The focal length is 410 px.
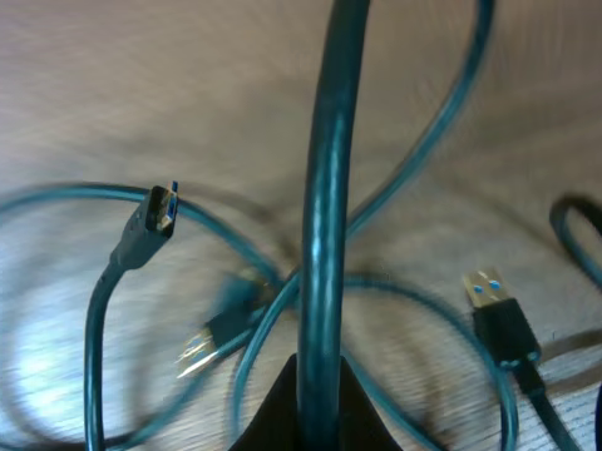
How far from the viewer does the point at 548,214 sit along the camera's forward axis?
0.187 metres

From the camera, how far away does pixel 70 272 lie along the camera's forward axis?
17.4cm

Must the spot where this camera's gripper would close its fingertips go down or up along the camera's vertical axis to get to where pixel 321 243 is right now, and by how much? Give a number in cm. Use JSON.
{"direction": "up", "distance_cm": 3.2}

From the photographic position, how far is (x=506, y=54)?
201 millimetres

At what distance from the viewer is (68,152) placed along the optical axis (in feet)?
0.601

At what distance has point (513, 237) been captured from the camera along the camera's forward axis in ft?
0.606

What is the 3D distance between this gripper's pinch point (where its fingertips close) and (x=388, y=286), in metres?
0.091

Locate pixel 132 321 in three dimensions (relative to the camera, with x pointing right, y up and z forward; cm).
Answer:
(-7.0, -4.0, 17.2)

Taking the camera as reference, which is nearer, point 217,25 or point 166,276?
point 166,276

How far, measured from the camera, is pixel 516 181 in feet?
0.622

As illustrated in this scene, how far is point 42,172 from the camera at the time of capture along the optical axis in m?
0.181

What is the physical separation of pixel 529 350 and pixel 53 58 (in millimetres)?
248

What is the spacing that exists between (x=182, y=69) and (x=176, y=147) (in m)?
0.039

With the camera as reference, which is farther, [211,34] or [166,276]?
[211,34]

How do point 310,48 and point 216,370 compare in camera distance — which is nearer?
point 216,370

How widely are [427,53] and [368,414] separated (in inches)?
7.29

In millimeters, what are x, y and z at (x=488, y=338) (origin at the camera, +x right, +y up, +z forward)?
(81, -49, 170)

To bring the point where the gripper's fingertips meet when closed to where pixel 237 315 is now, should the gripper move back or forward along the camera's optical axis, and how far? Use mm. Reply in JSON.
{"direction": "forward", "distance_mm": 79}

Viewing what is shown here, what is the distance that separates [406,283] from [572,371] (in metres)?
0.085

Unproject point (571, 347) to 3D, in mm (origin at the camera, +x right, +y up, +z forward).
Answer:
(123, -55, 177)

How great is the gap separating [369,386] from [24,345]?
0.467 ft

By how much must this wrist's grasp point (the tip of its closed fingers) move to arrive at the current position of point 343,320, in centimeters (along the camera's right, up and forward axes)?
(1.4, -0.6, 8.1)

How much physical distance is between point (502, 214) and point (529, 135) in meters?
0.044

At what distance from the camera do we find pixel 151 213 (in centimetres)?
10.9

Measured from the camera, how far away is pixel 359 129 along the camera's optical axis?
0.190 m
